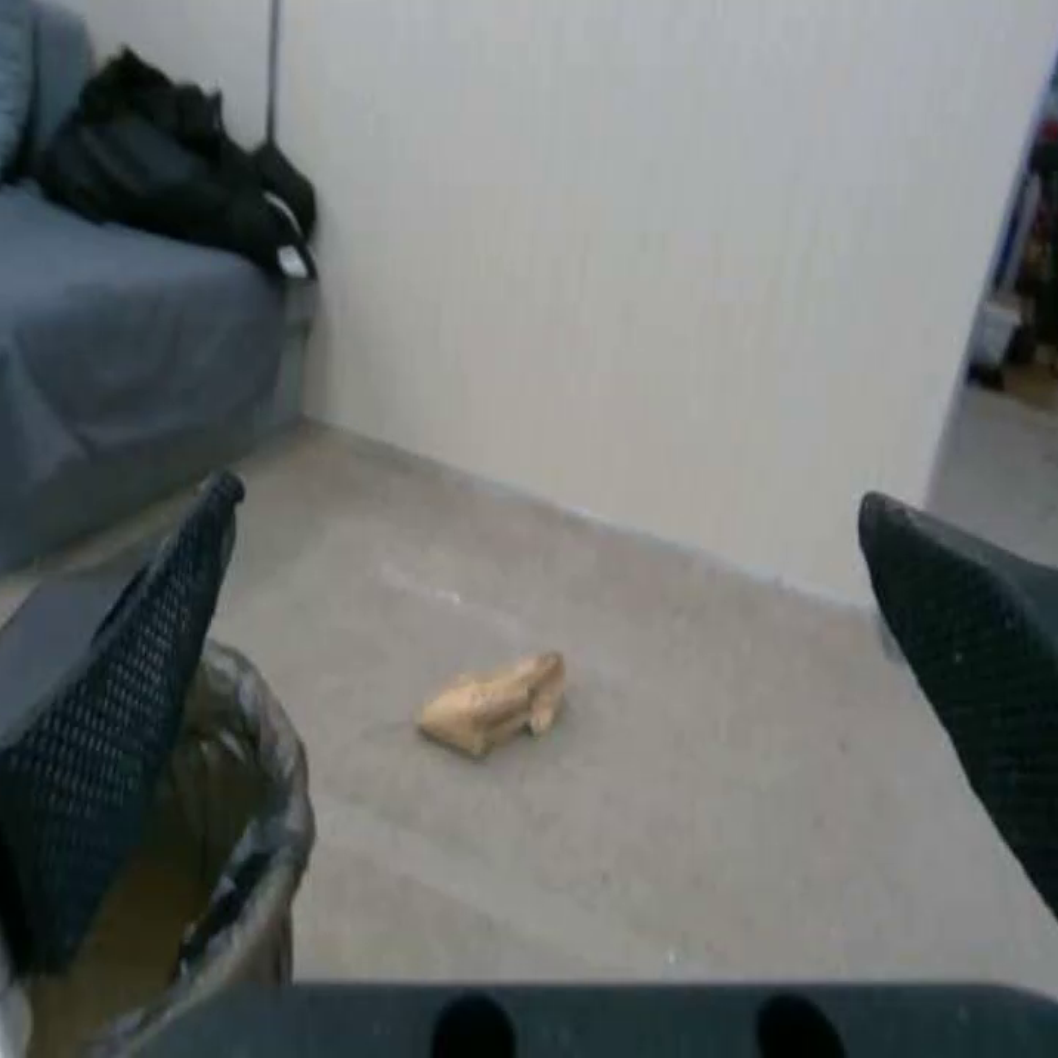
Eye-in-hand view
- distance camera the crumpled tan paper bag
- 846 millimeters
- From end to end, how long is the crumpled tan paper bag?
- 186 millimeters
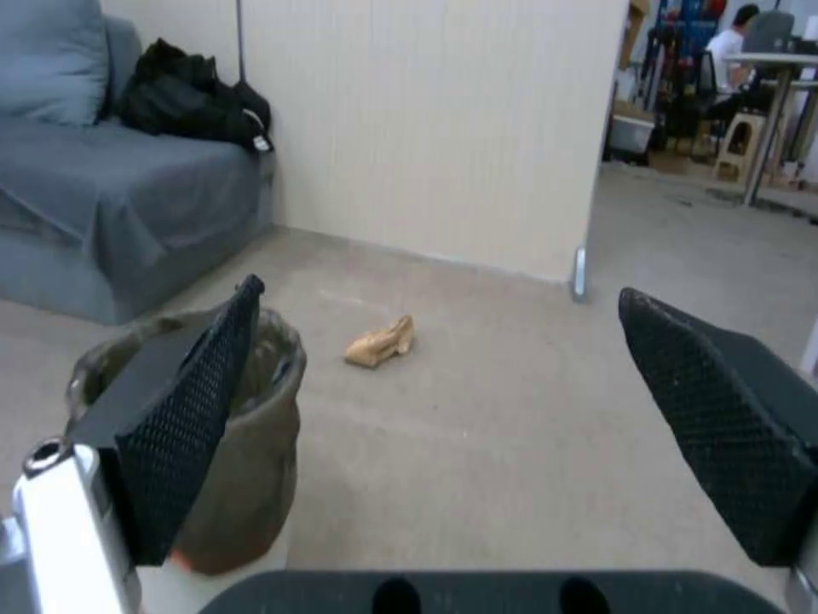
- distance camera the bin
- 458 millimeters
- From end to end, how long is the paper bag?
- 194 millimeters
